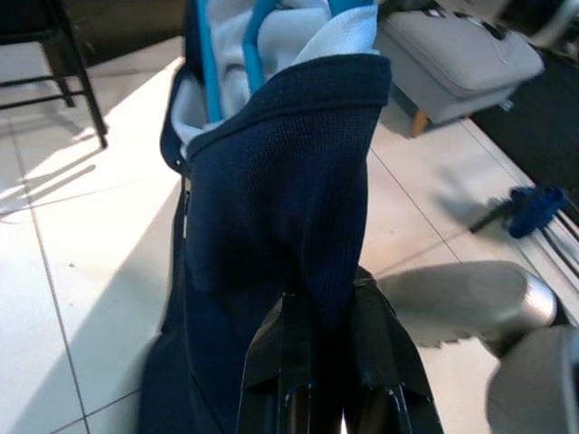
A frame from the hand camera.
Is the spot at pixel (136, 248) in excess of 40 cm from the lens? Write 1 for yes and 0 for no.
1
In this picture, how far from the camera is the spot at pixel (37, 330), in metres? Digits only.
0.753
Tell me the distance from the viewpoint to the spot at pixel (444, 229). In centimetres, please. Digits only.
119.2
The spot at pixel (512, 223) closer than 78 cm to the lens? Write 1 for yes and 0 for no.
0
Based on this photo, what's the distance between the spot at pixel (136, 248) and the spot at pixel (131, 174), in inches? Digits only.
8.6
